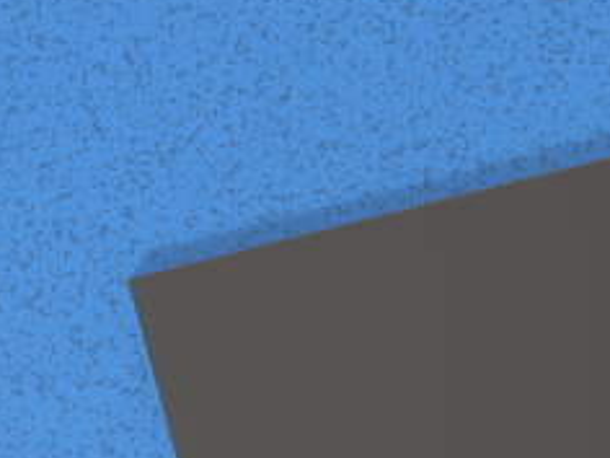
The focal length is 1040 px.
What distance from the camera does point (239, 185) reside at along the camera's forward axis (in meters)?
0.186

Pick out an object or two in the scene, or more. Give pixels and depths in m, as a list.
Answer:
- tile (448,410): 0.189 m

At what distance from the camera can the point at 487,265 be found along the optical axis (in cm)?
18.6

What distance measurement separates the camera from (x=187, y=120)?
0.185 metres

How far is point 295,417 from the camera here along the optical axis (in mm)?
188

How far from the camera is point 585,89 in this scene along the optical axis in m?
0.186

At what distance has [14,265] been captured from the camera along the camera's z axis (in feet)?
0.612

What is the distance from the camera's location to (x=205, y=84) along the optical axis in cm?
18.4

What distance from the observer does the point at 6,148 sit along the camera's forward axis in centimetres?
18.4
